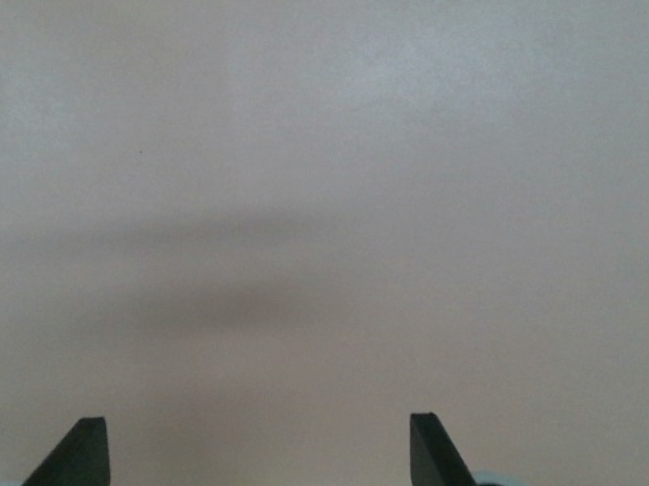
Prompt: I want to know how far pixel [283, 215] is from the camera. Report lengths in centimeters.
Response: Roughly 59.9 cm.

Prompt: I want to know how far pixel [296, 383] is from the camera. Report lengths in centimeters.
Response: Roughly 64.4 cm.

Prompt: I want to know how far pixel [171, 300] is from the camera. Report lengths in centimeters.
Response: Roughly 62.3 cm.

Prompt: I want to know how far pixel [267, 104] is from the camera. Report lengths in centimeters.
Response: Roughly 57.3 cm.

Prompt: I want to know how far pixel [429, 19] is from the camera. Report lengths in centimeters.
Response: Roughly 55.3 cm.

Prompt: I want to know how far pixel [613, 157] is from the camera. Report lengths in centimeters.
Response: Roughly 58.3 cm.

